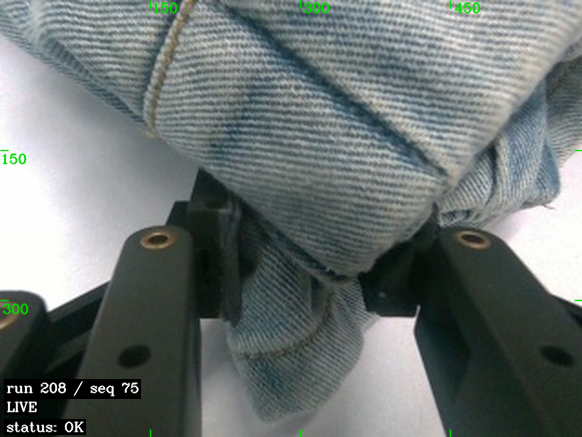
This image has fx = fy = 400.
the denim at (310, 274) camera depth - 8 centimeters
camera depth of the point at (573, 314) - 7 centimeters
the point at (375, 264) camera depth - 8 centimeters
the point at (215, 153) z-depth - 8 centimeters
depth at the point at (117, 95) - 8 centimeters
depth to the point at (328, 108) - 7 centimeters
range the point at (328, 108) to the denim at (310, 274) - 3 centimeters
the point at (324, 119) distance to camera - 7 centimeters
